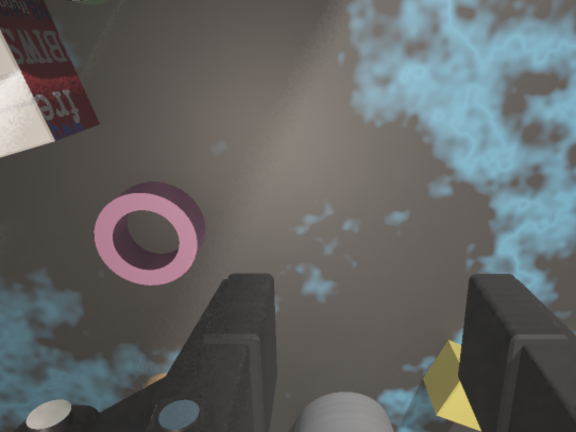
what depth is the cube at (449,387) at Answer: 241 mm
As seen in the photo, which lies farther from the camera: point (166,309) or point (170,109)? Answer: Point (166,309)
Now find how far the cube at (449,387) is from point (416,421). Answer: 57 mm
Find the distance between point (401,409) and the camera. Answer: 280 mm
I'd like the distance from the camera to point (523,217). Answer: 231 mm
